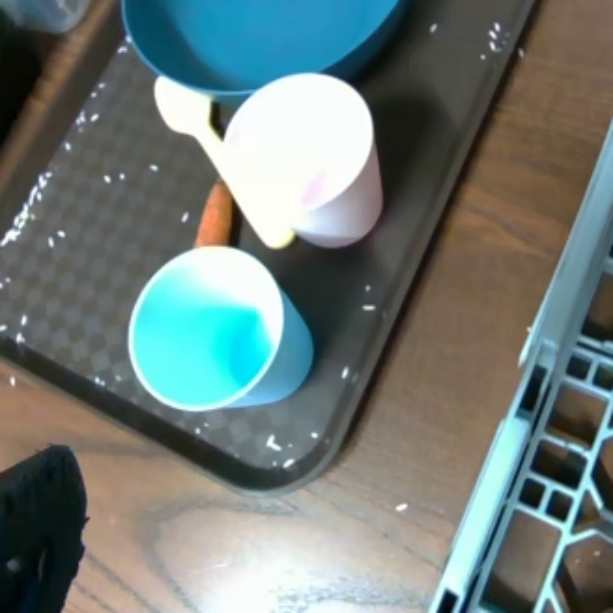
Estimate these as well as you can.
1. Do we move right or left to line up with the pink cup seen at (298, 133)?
Left
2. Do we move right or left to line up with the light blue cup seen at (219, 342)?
Left
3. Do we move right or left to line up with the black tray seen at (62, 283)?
Left
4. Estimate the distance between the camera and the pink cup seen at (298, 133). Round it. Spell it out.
Thirty-three centimetres
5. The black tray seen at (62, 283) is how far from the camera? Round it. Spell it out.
Forty centimetres
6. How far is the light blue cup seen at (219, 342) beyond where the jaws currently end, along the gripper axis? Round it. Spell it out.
Twenty-two centimetres
